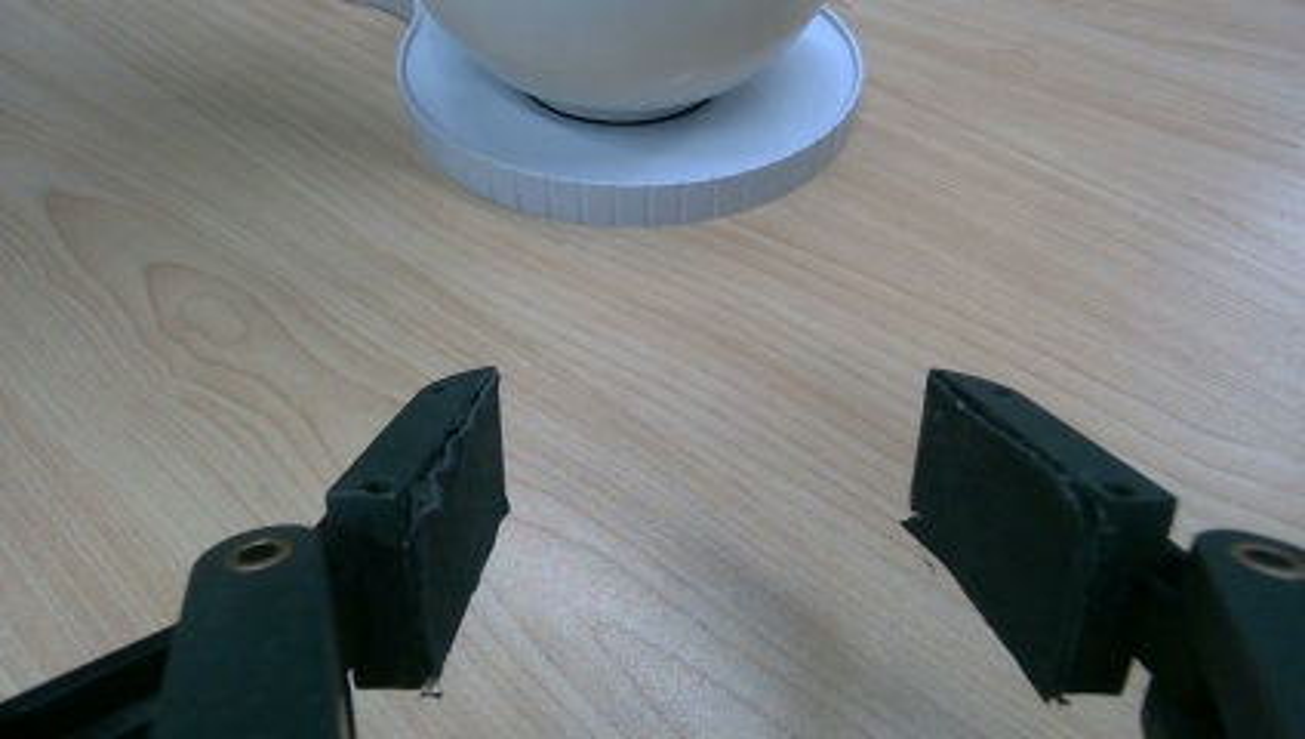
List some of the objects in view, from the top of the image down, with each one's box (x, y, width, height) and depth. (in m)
1. white ceramic bowl: [422, 0, 400, 123]; 0.175 m
2. white round coaster: [397, 3, 468, 222]; 0.211 m

